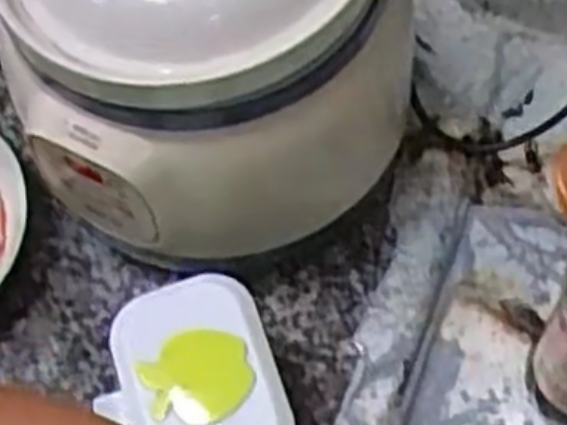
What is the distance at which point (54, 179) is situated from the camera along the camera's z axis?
24.49 inches

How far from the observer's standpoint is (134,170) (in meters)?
0.561

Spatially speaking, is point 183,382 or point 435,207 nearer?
point 183,382

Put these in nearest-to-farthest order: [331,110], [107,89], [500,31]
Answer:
[107,89] < [331,110] < [500,31]

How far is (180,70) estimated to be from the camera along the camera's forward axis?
53.6 centimetres

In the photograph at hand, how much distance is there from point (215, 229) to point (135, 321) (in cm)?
6.7

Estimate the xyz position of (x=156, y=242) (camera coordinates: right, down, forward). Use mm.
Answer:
(-73, 17, 627)

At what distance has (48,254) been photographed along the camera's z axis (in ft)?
2.289

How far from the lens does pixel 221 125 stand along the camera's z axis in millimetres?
548

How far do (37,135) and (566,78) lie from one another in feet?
1.206

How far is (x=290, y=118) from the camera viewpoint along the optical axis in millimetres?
556

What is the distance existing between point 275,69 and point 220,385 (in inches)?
6.51

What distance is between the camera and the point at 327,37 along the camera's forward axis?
1.731 feet

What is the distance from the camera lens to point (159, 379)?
570 mm

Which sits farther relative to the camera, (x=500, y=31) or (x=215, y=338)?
(x=500, y=31)

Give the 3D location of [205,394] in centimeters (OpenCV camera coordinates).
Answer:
(-4.0, 9.3, 56.8)

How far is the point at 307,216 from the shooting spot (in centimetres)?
63.6

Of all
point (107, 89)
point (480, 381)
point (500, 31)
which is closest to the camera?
point (107, 89)

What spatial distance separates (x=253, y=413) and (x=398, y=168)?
0.215 m

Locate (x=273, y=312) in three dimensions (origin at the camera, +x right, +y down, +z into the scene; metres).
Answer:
(-0.006, 0.062, 0.679)

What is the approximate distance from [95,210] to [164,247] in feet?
0.145

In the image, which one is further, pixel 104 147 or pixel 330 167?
pixel 330 167

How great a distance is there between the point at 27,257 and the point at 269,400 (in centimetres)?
21.4
